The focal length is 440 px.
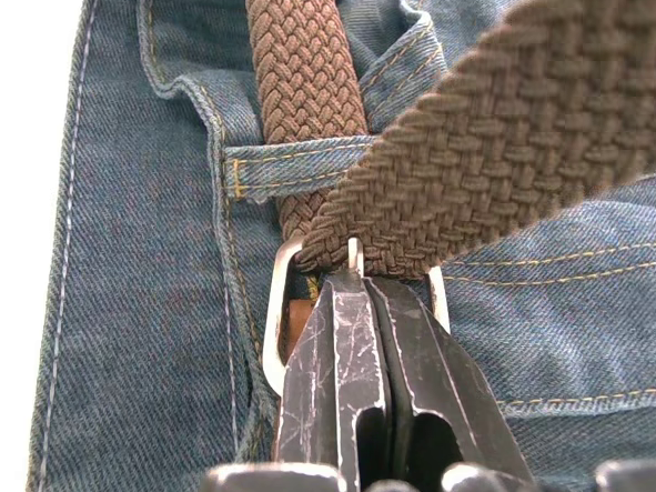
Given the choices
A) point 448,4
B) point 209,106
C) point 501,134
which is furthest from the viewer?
point 448,4

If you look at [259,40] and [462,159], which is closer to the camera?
[462,159]

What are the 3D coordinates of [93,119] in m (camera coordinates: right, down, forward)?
(-0.065, -0.035, 0.119)

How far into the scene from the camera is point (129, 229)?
0.110 m

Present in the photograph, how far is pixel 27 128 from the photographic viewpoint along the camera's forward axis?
0.438ft

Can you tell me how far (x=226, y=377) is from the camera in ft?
0.318

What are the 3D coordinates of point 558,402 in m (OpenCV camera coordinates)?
(0.054, 0.036, 0.100)

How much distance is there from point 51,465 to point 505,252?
113 millimetres

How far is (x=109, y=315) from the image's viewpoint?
0.331ft

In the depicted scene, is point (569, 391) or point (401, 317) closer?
point (401, 317)

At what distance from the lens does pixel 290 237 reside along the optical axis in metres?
0.107

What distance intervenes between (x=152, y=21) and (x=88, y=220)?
0.203 feet

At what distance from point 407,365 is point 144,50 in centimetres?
11.5

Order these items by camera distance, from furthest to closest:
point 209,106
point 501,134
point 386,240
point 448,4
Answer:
point 448,4 > point 209,106 > point 386,240 > point 501,134

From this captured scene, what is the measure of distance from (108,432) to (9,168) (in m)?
0.086

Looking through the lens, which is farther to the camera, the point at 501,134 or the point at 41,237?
the point at 41,237

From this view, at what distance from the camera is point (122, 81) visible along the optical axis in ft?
0.407

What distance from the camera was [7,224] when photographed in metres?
0.119

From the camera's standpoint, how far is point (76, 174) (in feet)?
0.370

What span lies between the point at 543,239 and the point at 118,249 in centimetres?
11.1

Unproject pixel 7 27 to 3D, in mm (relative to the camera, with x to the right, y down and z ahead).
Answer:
(-112, -76, 150)

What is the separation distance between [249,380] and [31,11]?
0.156 meters

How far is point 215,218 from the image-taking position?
10.8 centimetres
